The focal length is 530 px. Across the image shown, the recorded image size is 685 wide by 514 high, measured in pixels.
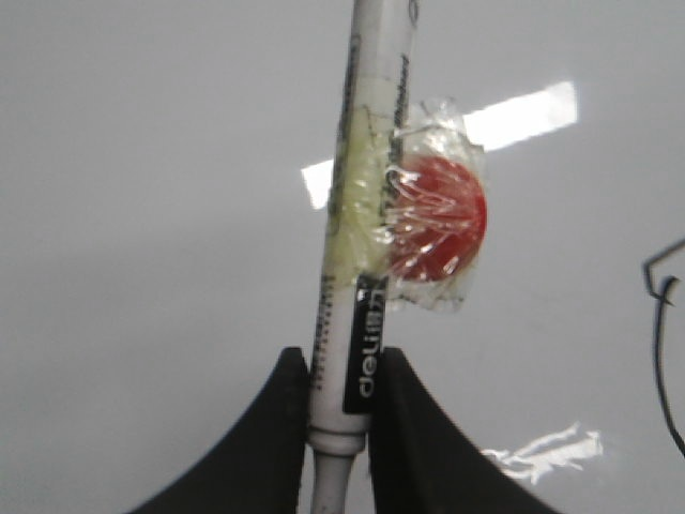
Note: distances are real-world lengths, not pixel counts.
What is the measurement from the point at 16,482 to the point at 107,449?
0.048 meters

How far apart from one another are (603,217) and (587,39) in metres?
0.117

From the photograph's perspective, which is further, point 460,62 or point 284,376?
point 460,62

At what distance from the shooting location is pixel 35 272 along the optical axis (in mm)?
300

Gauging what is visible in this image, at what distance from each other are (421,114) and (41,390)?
0.268m

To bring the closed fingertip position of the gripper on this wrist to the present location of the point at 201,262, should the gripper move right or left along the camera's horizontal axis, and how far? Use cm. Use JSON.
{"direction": "left", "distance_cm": 8.0}

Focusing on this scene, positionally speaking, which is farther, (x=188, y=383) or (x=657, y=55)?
(x=657, y=55)

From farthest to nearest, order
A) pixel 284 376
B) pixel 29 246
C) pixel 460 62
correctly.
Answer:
pixel 460 62 → pixel 29 246 → pixel 284 376

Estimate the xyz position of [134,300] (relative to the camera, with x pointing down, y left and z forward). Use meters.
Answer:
(0.036, 0.116, 0.296)

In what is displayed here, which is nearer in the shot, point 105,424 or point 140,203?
point 105,424

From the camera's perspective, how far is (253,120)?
1.055 ft

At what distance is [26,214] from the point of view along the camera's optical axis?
0.309 m

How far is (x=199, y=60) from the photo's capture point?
0.332 meters

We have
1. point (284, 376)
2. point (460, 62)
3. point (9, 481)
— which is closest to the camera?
point (284, 376)

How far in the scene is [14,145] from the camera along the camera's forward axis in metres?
0.319

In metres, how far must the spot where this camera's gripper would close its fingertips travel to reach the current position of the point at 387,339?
0.176

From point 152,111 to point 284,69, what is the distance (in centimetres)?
8.5

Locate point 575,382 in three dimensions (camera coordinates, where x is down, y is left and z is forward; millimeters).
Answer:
(79, -124, 284)

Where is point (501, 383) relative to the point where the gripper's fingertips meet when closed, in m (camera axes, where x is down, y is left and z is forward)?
(0.046, -0.085, 0.167)

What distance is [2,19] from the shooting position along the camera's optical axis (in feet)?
1.117

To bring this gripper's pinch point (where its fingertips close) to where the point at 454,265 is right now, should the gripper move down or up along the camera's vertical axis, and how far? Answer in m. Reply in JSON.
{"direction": "up", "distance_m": 0.027}

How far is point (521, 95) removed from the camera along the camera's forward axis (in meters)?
0.326

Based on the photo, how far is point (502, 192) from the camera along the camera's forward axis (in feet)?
1.018

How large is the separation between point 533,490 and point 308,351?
134 mm

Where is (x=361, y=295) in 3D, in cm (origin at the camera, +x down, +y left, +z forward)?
(1.2, -0.4, 10.7)

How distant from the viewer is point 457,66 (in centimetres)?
33.1

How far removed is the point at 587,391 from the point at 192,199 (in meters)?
0.243
